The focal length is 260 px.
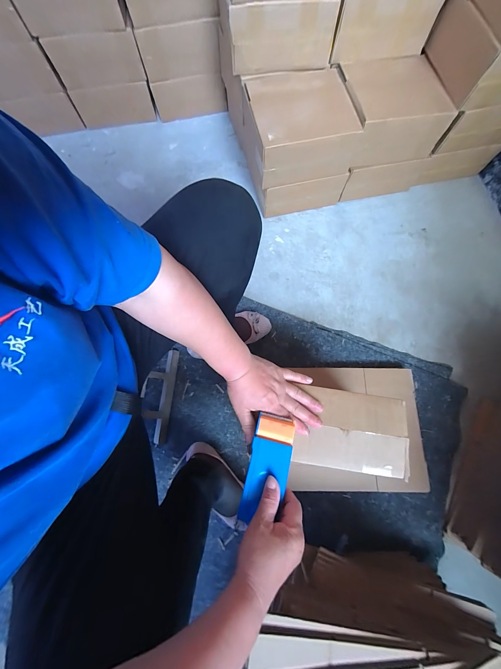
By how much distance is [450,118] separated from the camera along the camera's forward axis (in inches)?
25.59

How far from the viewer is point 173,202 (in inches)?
14.41

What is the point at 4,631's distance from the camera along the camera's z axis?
0.566 meters

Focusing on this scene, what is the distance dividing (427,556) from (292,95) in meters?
1.152

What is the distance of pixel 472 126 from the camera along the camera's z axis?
0.684 metres

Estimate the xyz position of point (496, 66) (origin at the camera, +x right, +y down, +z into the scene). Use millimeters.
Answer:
(525, -572, 554)

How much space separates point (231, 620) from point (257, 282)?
2.345 ft

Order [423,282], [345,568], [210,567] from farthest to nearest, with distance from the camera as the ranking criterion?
[423,282]
[210,567]
[345,568]

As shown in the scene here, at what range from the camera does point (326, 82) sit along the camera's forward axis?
64.0 cm

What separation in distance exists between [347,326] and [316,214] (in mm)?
391

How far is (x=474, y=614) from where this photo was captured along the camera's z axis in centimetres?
49.1

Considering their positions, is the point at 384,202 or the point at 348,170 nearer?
the point at 348,170

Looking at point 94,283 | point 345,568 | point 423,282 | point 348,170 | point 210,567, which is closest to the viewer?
point 94,283

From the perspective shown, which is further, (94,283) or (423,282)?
(423,282)

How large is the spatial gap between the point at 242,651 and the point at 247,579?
49 millimetres

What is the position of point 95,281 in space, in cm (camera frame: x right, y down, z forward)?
(-14.1, -4.8, 23.6)

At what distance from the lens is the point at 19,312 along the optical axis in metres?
0.181

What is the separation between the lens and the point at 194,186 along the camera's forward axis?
1.184 ft

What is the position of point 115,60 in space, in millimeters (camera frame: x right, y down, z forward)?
(-396, -804, 762)

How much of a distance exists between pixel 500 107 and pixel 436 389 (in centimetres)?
72.9

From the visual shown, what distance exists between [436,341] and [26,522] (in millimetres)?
912

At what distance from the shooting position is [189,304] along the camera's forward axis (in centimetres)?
31.1
